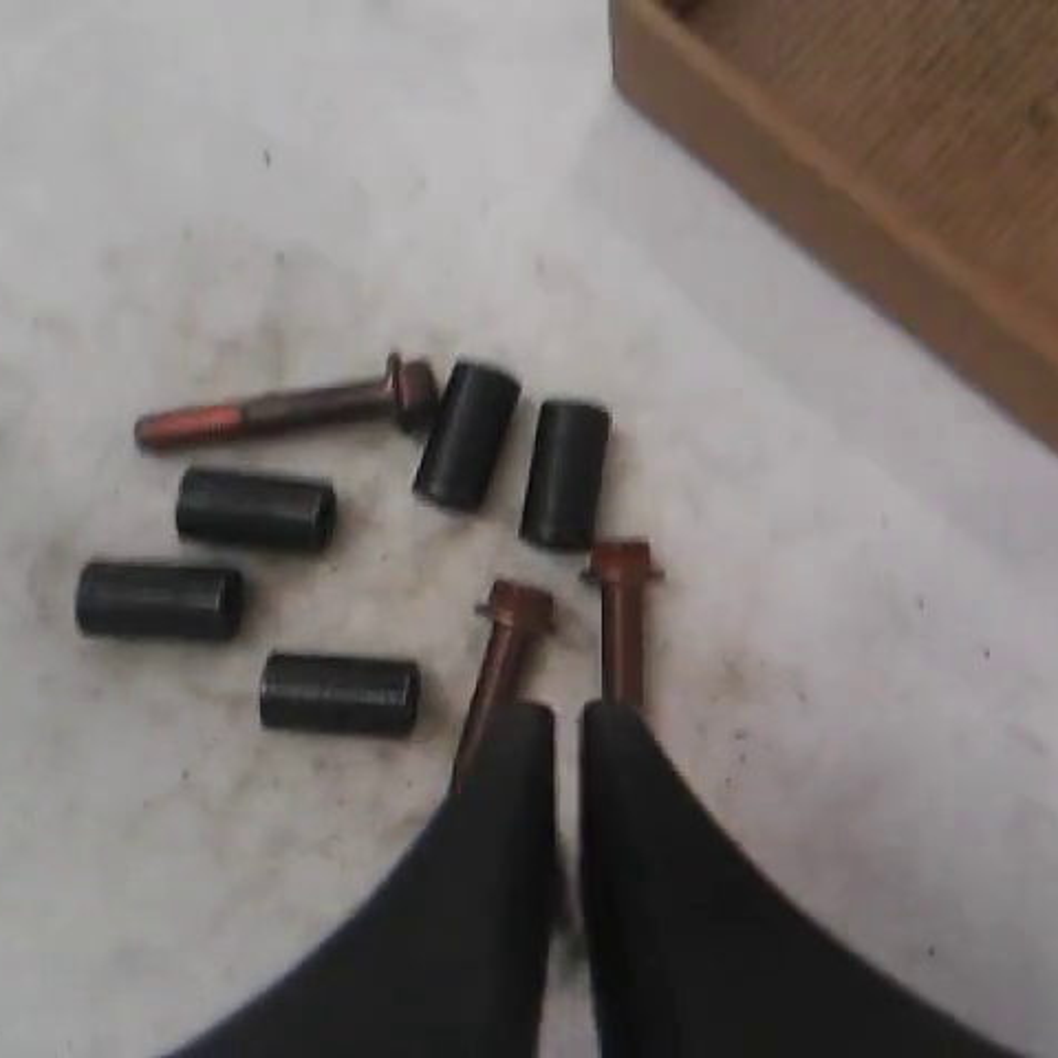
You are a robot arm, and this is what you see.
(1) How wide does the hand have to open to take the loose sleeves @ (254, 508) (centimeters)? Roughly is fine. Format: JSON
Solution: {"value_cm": 2}
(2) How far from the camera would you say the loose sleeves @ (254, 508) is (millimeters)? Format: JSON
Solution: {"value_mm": 253}
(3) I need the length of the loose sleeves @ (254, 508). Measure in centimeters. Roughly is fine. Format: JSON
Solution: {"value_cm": 4}
